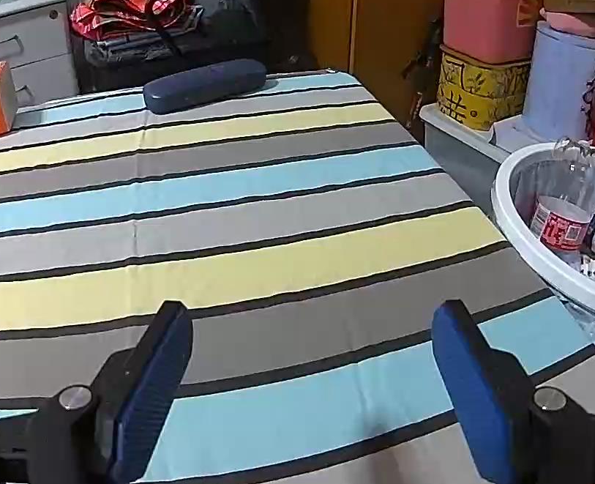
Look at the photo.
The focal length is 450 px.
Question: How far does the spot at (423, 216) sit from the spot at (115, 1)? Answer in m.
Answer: Approximately 0.809m

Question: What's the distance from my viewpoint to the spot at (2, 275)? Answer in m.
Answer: Approximately 0.259m

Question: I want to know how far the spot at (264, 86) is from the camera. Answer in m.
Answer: Approximately 0.509m

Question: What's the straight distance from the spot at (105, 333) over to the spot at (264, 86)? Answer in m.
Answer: Approximately 0.369m

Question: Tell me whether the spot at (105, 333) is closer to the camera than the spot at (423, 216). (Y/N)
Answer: Y

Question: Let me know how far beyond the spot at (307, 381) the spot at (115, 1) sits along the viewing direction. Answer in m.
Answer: Approximately 0.565m

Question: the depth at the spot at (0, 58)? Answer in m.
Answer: Approximately 0.855m

